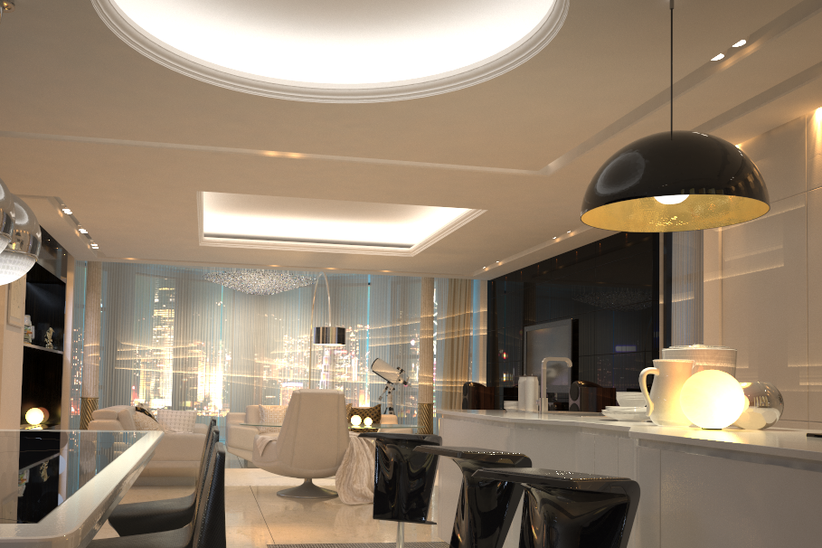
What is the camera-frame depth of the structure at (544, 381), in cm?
439.0
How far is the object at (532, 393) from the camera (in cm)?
449.1
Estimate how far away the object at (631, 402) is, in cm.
356.4
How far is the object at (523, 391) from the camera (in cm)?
459.5
